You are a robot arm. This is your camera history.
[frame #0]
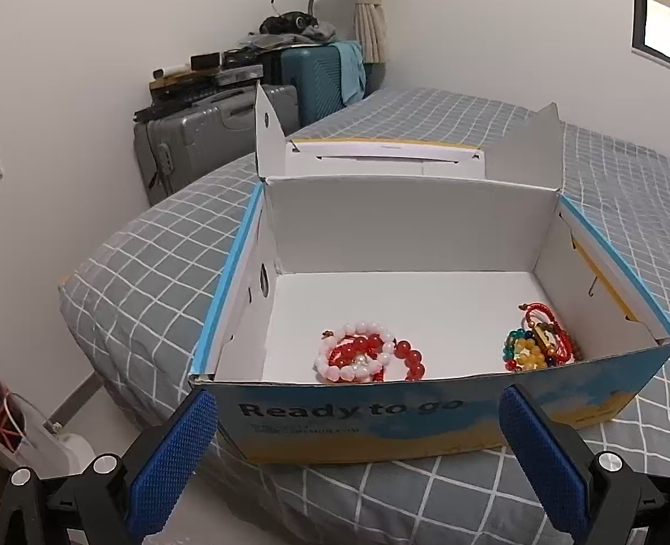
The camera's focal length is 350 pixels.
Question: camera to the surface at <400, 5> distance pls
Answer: 107.9 centimetres

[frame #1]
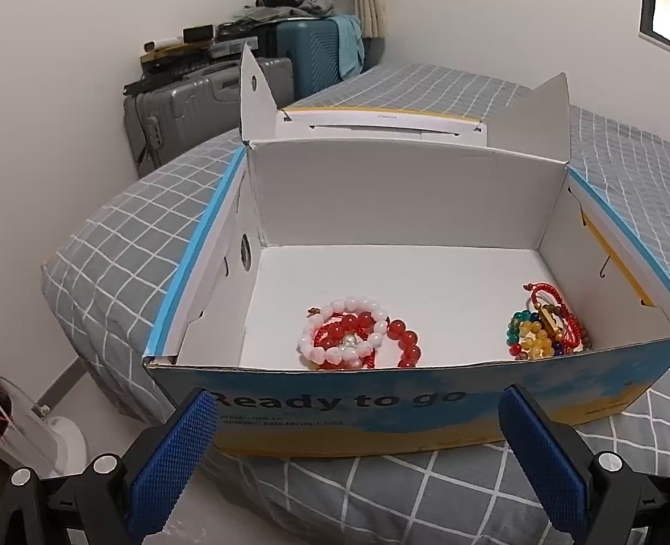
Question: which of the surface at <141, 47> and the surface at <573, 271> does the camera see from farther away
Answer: The surface at <141, 47>

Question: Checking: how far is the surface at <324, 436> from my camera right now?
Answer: 18.3 centimetres

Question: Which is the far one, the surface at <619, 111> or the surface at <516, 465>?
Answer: The surface at <619, 111>

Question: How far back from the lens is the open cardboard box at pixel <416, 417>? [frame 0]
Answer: 18.7 centimetres

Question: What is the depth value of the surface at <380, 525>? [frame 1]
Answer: 19.9 centimetres

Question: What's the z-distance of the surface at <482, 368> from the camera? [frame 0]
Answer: 29.7 centimetres

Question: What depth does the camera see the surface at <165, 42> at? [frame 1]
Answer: 69.6 centimetres

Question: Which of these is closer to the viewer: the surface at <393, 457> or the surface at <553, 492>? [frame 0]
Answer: The surface at <553, 492>

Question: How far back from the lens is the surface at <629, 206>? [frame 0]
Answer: 62.9 centimetres

